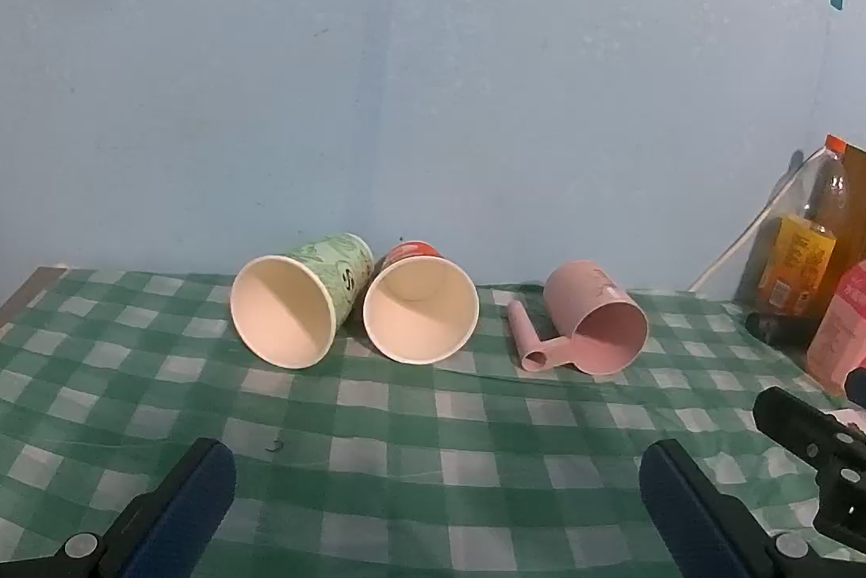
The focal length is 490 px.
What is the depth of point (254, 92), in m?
0.391
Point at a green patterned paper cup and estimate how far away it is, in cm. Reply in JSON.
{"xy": [300, 305], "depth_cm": 38.8}
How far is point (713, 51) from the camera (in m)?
0.426
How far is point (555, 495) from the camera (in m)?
0.284
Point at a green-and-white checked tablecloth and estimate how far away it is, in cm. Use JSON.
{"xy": [407, 509], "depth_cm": 26.1}
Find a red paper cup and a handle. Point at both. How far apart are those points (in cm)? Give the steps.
Red paper cup: pixel (419, 302), depth ≈ 42.4 cm
Handle: pixel (525, 335), depth ≈ 41.8 cm
Offset across the image ≈ 9.6 cm
Depth offset = 42.4 - 41.8 = 0.6 cm
Straight-line distance = sqrt(offset across the image^2 + depth offset^2) = sqrt(9.6^2 + 0.6^2) = 9.6 cm
